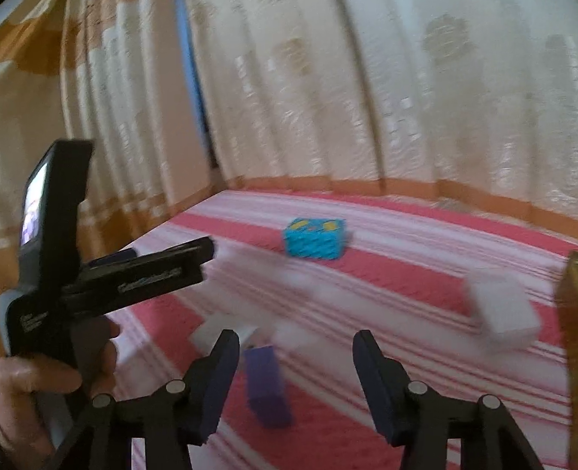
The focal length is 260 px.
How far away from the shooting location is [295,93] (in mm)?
421

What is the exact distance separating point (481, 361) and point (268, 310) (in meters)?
0.19

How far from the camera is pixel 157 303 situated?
27.2cm

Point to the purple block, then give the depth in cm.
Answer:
[267,390], 11.8 cm

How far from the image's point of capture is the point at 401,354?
0.16 meters

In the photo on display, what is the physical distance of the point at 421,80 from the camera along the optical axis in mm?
315

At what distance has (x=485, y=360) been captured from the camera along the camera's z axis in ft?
0.45

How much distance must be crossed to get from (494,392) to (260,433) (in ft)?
0.53

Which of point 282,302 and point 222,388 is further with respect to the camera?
point 282,302

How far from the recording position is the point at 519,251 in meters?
0.24

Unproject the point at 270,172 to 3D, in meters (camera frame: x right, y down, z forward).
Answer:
(-0.038, -0.132, 0.542)

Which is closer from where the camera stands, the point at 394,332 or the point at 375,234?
the point at 394,332

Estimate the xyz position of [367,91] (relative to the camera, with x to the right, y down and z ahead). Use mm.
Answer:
(113, -215, 336)

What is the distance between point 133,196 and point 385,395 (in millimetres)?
1039

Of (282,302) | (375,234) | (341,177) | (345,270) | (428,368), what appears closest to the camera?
(428,368)

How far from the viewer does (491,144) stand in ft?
0.89

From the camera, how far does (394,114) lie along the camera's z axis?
32.9 centimetres

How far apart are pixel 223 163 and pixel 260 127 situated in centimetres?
16.3
